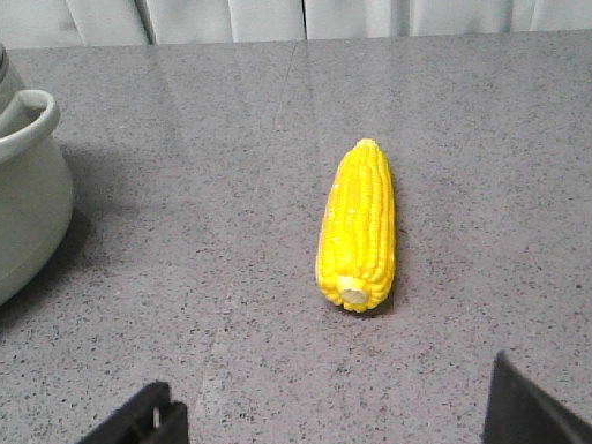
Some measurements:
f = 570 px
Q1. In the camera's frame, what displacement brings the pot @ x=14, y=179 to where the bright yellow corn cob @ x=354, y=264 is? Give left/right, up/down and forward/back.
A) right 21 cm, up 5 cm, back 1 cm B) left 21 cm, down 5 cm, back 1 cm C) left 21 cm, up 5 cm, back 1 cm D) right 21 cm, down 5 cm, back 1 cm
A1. D

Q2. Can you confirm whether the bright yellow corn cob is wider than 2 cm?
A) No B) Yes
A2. B

